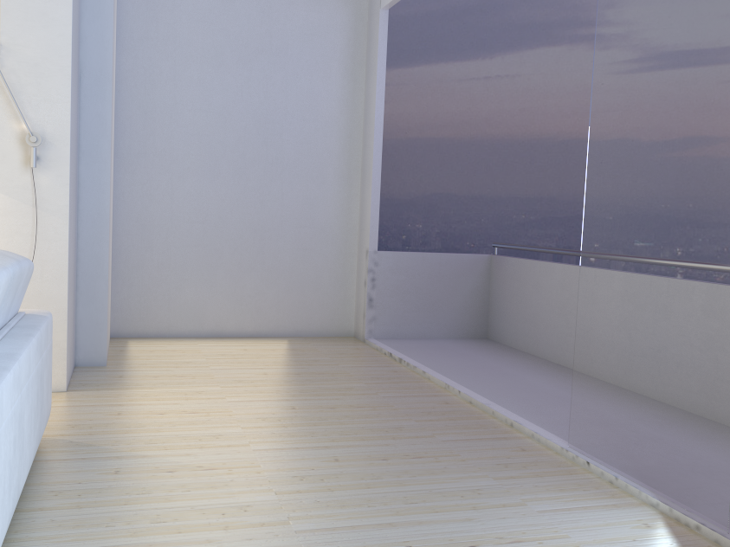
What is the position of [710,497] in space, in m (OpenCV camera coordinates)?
(1.20, 0.78, 2.65)

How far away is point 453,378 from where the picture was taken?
16.2 feet

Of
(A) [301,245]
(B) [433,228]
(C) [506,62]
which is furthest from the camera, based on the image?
(B) [433,228]

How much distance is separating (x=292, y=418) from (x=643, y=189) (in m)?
2.04

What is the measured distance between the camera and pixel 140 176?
6135mm

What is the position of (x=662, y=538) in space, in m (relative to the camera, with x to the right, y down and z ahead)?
(1.01, 0.90, 2.59)

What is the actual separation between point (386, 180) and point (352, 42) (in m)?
3.77

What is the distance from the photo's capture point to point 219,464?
125 inches

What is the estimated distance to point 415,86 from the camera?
9.95 metres

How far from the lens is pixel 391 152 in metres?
10.2

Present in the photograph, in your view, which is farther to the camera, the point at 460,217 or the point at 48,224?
the point at 460,217

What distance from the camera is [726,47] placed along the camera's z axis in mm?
2632

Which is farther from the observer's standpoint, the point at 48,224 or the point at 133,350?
the point at 133,350

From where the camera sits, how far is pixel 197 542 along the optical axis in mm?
2420

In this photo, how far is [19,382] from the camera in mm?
2316

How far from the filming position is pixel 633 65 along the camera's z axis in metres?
3.12

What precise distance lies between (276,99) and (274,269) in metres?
1.41

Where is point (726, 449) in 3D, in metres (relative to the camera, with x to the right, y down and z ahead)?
(1.23, 0.60, 2.59)

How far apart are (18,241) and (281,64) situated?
116 inches

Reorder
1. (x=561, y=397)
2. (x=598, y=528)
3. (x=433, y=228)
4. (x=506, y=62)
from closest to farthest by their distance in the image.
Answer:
(x=598, y=528) < (x=561, y=397) < (x=506, y=62) < (x=433, y=228)

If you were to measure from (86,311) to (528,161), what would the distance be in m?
5.82

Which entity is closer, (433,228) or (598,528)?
(598,528)

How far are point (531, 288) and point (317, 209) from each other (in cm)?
192
